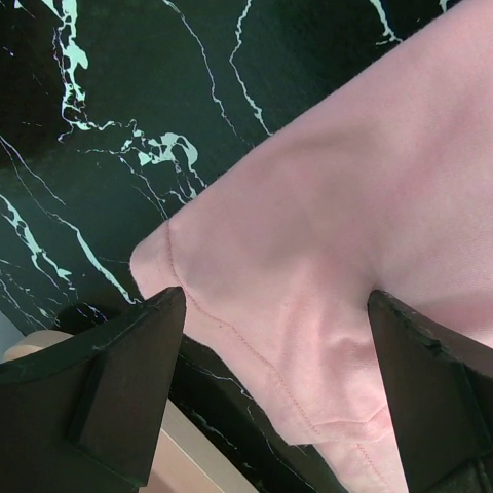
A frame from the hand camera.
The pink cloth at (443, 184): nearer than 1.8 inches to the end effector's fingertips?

no

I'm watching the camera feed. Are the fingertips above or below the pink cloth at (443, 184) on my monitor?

below

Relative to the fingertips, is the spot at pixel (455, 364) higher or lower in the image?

lower

